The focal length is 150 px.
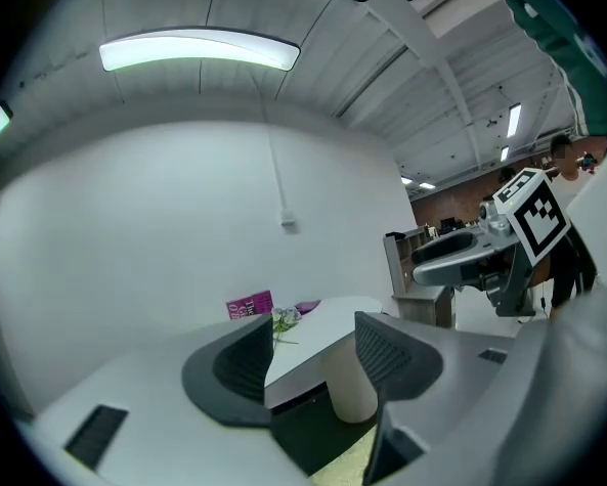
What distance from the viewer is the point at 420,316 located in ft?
3.73

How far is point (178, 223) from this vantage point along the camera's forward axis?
0.70 m

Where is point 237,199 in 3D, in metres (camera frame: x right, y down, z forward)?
(-0.389, -0.259, 0.863)

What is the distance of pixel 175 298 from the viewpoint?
2.120 ft

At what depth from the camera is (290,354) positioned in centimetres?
45.3

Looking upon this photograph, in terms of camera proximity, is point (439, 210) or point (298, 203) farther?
point (439, 210)

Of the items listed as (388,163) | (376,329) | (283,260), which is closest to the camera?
(376,329)

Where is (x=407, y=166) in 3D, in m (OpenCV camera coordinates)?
(1.995, -1.482, 2.418)

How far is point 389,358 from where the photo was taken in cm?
6.0

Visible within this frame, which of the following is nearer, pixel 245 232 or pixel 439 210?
pixel 245 232

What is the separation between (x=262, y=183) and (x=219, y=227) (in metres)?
0.38

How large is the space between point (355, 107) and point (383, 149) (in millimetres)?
738

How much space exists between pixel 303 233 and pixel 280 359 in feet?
2.40

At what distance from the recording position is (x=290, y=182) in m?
1.02

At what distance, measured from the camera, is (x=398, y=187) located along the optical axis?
1650mm

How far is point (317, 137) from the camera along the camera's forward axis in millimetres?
1202

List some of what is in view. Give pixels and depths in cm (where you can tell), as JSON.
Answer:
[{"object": "stool", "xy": [350, 387]}, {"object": "table", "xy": [320, 332], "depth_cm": 56.4}]

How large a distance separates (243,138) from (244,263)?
0.85 metres
